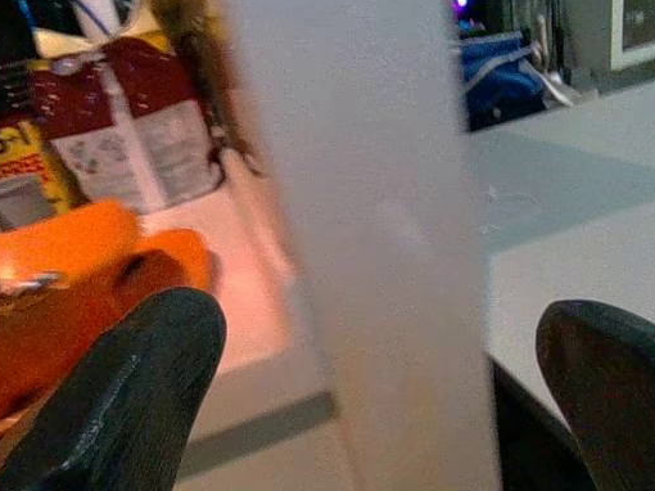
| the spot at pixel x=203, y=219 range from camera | 490 mm. |
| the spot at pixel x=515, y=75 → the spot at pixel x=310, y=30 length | 754 mm. |
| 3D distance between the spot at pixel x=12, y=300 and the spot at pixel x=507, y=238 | 385 mm. |
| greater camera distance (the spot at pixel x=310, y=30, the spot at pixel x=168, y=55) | The spot at pixel x=168, y=55. |
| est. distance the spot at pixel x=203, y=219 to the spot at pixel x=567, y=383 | 432 mm. |
